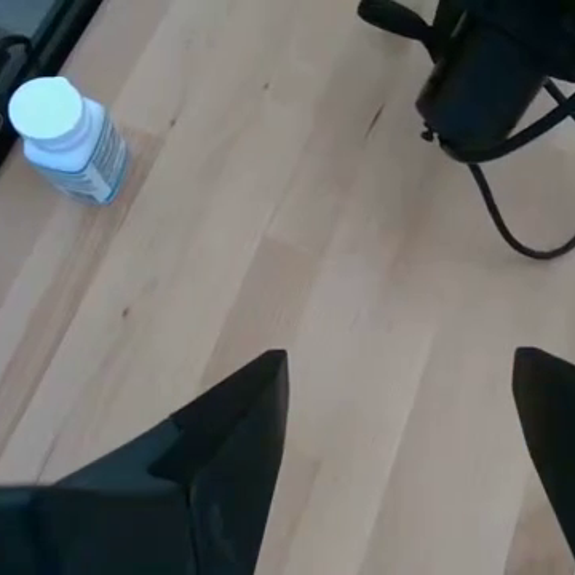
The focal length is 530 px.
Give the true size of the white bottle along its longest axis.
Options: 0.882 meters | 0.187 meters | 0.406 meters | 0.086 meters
0.086 meters
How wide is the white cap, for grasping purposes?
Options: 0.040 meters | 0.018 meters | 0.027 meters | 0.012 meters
0.040 meters
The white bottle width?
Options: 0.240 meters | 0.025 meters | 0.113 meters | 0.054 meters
0.054 meters
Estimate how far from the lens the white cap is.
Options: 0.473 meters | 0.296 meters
0.296 meters
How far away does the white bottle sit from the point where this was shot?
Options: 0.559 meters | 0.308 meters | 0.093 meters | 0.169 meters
0.308 meters
